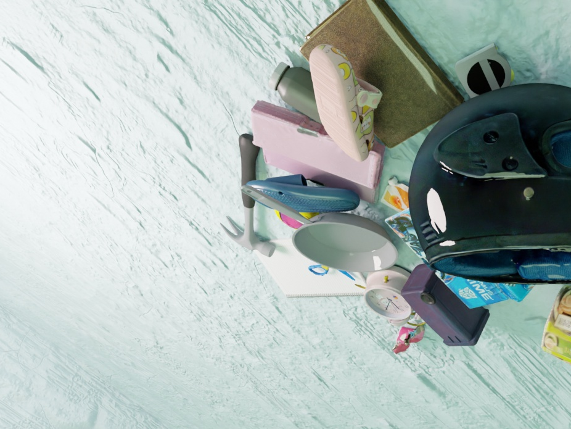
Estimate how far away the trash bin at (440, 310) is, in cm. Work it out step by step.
Edges: (405, 282), (479, 336)
True span across the view: about 17.4 cm
Apparent span = sqrt((479 - 405)^2 + (336 - 282)^2) = 92 px
Focal length: about 570 px
Distance = focal length * true span / apparent span = 570 * 17.4 / 92 = 107.8 cm
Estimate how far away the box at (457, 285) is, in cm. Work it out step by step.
Edges: (385, 218), (520, 301)
True span across the view: about 25.7 cm
Apparent span = sqrt((520 - 385)^2 + (301 - 218)^2) = 158 px
Distance = focal length * true span / apparent span = 570 * 25.7 / 158 = 92.7 cm
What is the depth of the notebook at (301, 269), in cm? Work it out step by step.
Edges: (254, 251), (346, 296)
True span across the view: about 22.3 cm
Apparent span = sqrt((346 - 254)^2 + (296 - 251)^2) = 102 px
Distance = focal length * true span / apparent span = 570 * 22.3 / 102 = 124.6 cm
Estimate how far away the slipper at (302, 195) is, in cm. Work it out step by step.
Edges: (257, 179), (352, 210)
True span across the view: about 17.9 cm
Apparent span = sqrt((352 - 257)^2 + (210 - 179)^2) = 100 px
Distance = focal length * true span / apparent span = 570 * 17.9 / 100 = 102.0 cm
